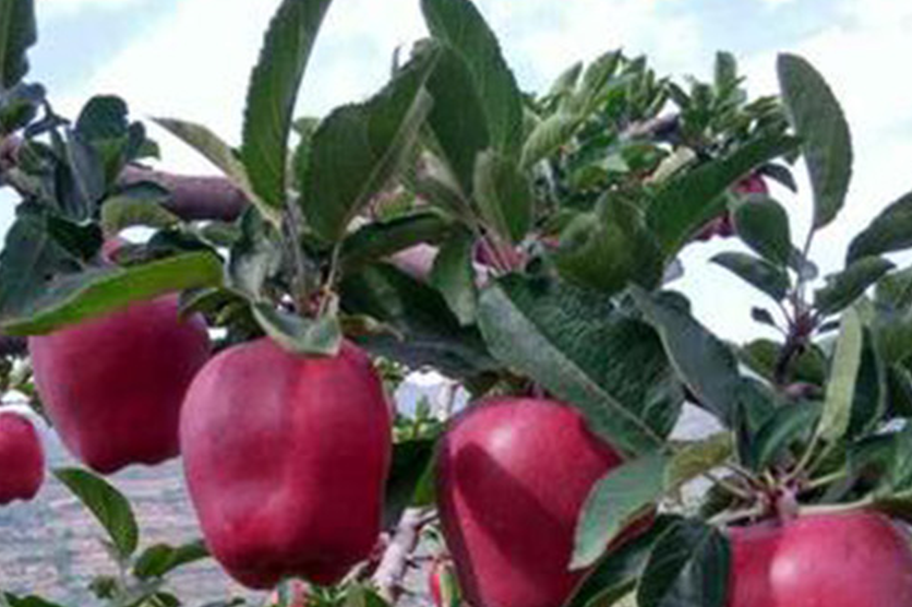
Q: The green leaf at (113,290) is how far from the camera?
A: Roughly 622 mm
